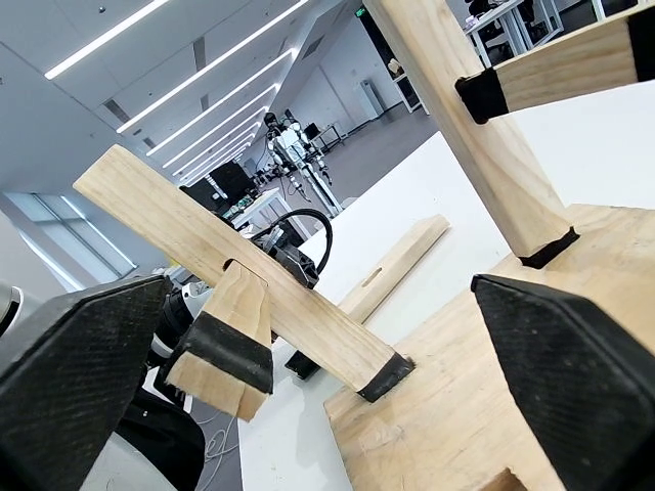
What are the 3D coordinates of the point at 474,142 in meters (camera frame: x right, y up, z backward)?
(0.097, 0.079, -0.200)

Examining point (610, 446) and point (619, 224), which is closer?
point (610, 446)

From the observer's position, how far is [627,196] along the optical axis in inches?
9.19

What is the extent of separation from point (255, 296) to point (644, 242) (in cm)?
21.3

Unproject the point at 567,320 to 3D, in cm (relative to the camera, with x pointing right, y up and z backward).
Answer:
(4.7, -1.0, -5.9)

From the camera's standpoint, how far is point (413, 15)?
0.185 metres

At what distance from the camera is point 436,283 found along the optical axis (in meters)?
0.298

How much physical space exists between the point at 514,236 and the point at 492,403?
11.6cm

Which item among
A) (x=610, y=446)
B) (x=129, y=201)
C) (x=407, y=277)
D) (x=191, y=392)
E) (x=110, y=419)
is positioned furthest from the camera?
(x=407, y=277)

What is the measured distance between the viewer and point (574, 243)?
20.1cm

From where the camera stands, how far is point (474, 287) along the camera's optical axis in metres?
0.096

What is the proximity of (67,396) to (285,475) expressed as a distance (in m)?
0.221

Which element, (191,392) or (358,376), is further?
(358,376)

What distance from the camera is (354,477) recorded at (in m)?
0.173

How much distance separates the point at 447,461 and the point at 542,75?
195 millimetres

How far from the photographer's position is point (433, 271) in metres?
0.316

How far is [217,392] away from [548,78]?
20.9 cm

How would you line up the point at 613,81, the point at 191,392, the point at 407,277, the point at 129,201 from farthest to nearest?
the point at 407,277
the point at 129,201
the point at 613,81
the point at 191,392

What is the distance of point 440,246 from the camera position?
345 mm

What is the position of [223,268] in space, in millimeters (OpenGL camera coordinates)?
(-60, -1, -188)

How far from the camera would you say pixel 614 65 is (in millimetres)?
130

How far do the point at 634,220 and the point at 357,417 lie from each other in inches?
8.14
